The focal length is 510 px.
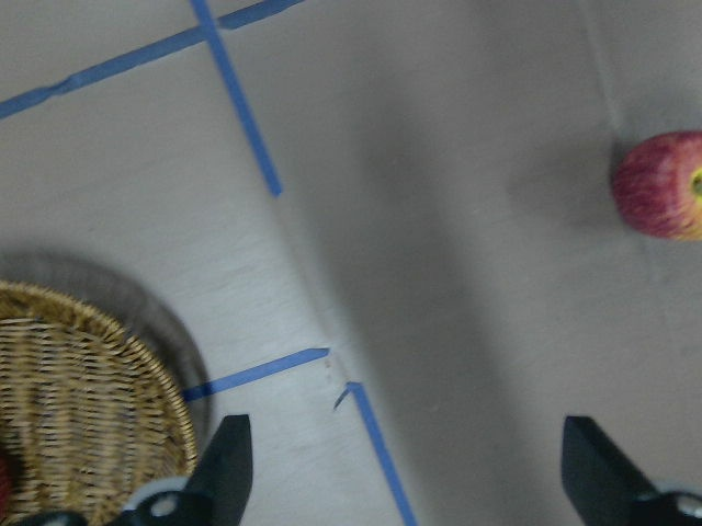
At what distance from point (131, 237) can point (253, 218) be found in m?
0.089

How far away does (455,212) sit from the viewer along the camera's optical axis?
0.365m

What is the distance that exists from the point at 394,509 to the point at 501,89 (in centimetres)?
32.9

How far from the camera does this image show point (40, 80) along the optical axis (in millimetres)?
342

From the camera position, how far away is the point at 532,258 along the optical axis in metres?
0.372

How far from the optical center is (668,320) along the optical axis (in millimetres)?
383

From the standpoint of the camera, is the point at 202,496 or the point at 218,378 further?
the point at 218,378

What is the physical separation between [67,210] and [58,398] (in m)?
0.140

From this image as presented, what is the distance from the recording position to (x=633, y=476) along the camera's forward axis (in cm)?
10.7

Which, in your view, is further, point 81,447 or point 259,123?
point 81,447

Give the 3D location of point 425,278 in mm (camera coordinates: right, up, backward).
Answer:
(47, -12, -374)

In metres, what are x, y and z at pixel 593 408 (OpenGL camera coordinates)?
(0.181, -0.113, -0.397)

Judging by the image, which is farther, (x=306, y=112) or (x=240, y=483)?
(x=306, y=112)

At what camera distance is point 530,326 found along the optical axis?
382 mm

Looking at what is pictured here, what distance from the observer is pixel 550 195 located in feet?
1.191

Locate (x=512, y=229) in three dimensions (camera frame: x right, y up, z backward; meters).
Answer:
(0.109, 0.024, -0.367)

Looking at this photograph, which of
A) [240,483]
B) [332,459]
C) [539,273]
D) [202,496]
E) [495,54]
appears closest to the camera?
[202,496]

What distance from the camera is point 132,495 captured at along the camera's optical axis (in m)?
0.085

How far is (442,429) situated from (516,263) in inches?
5.52

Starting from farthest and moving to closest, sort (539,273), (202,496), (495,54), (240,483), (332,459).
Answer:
1. (332,459)
2. (539,273)
3. (495,54)
4. (240,483)
5. (202,496)

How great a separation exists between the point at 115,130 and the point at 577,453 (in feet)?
1.123

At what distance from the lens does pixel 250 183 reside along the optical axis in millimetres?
359

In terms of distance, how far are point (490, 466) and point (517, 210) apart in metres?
0.202
